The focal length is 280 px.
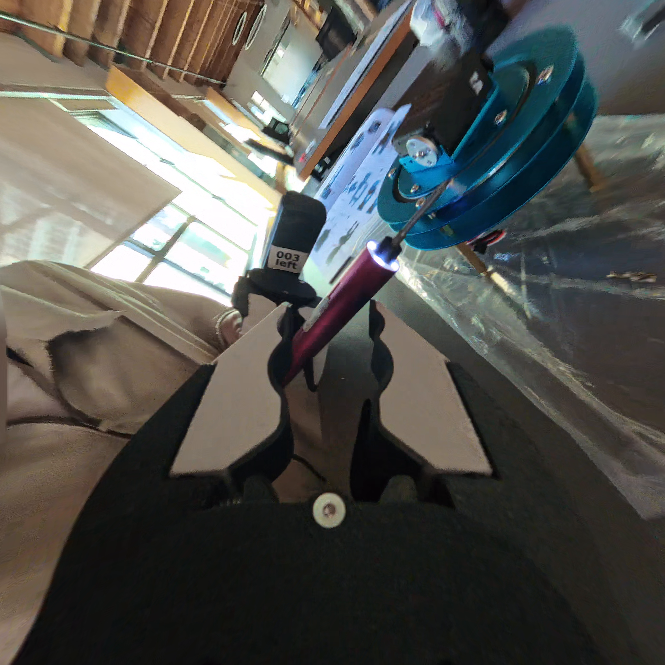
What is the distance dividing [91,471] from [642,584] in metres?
0.338

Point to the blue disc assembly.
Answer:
(504,158)

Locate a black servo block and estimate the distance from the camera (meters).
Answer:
(453, 97), 0.143 meters

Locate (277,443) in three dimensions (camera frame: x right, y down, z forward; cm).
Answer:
(-1.4, 2.8, 7.0)

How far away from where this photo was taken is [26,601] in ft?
0.569

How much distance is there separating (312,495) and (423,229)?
24.4 cm

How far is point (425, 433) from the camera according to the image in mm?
70

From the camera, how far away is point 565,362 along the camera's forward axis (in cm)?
13.7

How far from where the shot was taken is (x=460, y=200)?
14.9 centimetres

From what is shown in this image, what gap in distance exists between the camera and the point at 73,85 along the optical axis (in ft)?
10.425

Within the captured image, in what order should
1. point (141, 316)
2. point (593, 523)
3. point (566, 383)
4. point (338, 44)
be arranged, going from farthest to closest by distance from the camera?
1. point (338, 44)
2. point (141, 316)
3. point (566, 383)
4. point (593, 523)

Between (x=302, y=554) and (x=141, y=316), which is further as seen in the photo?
(x=141, y=316)

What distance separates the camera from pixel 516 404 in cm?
14.6

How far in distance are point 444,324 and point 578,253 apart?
0.274ft

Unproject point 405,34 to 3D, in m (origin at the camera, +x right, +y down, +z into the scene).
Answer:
(0.225, -0.921, 0.863)

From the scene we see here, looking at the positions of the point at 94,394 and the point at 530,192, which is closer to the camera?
the point at 530,192

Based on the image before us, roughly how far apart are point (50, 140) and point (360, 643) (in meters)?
3.720

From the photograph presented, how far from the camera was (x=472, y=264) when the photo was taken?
0.624 ft

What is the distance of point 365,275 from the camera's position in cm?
12.8
